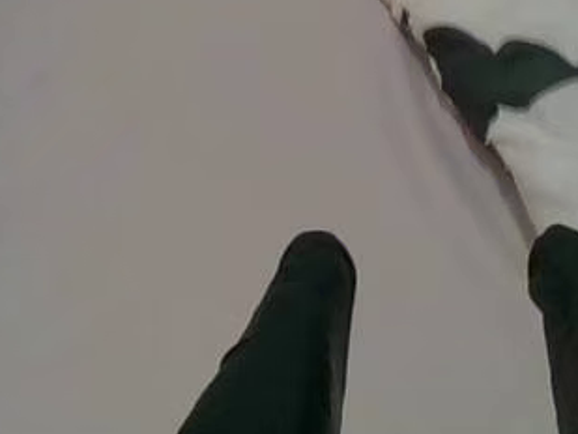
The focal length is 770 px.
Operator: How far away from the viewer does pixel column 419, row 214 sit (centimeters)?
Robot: 53.8 cm.
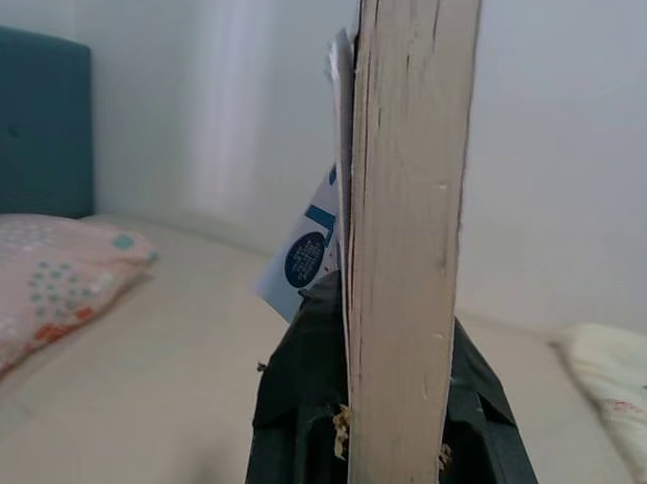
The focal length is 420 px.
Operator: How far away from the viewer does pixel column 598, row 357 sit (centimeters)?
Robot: 81.8 cm.
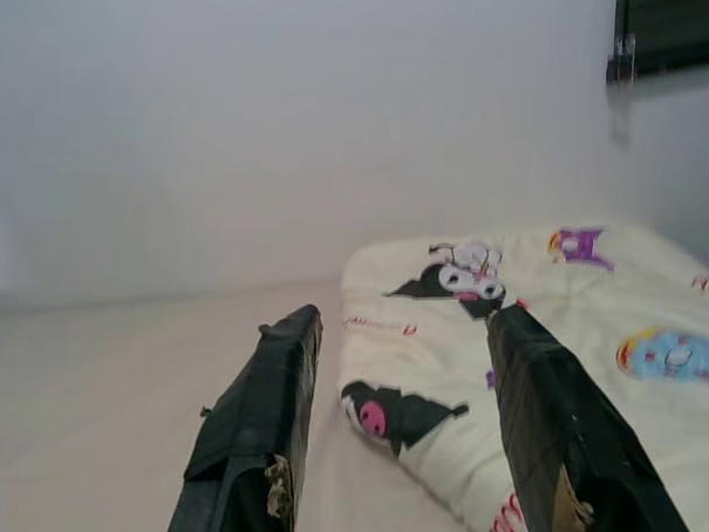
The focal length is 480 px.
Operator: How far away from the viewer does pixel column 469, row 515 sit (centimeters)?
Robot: 44.8 cm.
